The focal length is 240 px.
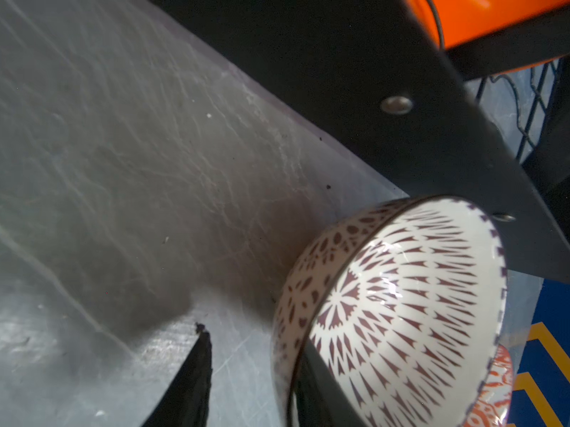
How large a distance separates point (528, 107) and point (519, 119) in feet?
0.061

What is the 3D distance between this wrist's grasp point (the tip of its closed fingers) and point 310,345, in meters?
0.024

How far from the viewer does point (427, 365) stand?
135 millimetres

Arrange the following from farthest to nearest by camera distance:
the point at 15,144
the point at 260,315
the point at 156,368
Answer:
the point at 260,315 → the point at 156,368 → the point at 15,144

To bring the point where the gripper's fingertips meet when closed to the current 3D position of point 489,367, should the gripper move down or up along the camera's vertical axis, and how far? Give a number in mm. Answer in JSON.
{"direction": "down", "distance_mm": 19}

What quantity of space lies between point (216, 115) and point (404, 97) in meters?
0.070

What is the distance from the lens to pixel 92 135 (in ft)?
0.249

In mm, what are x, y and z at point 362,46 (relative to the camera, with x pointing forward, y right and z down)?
(63, 19, -40)

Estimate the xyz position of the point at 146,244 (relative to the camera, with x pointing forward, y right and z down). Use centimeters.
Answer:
(9.0, -5.6, 1.2)

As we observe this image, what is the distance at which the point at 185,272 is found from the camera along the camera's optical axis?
3.98 inches

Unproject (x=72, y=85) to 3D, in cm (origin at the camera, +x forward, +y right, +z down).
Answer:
(7.1, -7.1, -4.0)

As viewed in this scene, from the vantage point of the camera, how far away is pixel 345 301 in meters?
0.142

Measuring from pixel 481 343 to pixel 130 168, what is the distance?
0.580 feet

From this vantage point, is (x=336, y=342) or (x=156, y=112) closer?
(x=156, y=112)

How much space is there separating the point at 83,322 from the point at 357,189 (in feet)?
0.499

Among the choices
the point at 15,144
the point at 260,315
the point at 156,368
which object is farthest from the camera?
the point at 260,315

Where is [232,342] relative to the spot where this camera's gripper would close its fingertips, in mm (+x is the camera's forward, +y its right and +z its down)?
(26, -14, 11)

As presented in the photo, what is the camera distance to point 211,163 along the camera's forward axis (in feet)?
0.335

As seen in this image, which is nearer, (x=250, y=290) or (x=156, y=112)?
(x=156, y=112)

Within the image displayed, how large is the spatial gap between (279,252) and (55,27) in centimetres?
12.0

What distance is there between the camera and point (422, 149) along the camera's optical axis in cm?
9.9

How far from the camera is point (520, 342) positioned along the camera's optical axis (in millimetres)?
415

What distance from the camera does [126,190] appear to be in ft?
0.276

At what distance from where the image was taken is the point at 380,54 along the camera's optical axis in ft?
0.209

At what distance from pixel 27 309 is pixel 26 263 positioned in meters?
0.015

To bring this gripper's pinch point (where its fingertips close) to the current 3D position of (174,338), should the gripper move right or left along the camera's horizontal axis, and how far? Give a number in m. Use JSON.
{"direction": "left", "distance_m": 0.036}
